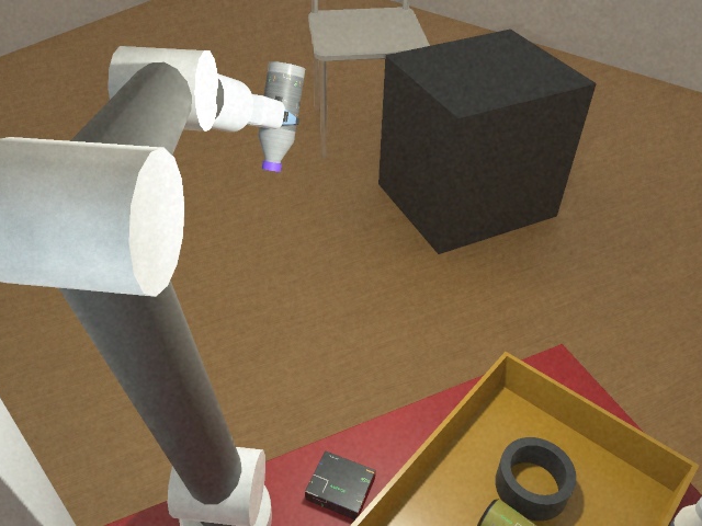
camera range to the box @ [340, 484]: 3.0 ft
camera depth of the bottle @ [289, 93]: 3.3 ft
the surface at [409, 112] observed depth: 7.1 ft
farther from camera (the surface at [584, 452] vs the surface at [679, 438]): the surface at [679, 438]
